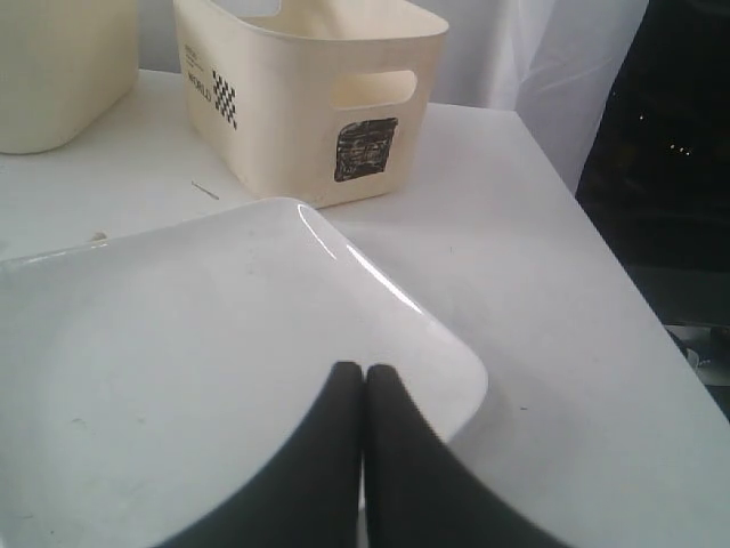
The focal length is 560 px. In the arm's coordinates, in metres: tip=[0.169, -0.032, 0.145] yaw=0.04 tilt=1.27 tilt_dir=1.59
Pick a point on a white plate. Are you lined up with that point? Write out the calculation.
White plate: at (229, 344)
Going straight down, the gripper lands: below the image
Gap right in the image ≈ -0.069 m
Gap up in the image ≈ 0.166 m
Image right, in the arm's axes = (cos(yaw), sin(yaw)) = (cos(0.04), sin(0.04)) = (0.999, 0.040)
Image up, in the arm's axes = (-sin(yaw), cos(yaw)) = (-0.040, 0.999)
Move = gap right · image right + gap up · image up = -0.069 · (0.999, 0.040) + 0.166 · (-0.040, 0.999) = (-0.076, 0.163) m
New position = tip + move = (0.169, -0.032) + (-0.076, 0.163) = (0.093, 0.131) m
Distance to move = √((-0.076)² + 0.163²) = 0.180 m
Lined up (within 0.02 m)? 0.180 ≥ 0.02, so no
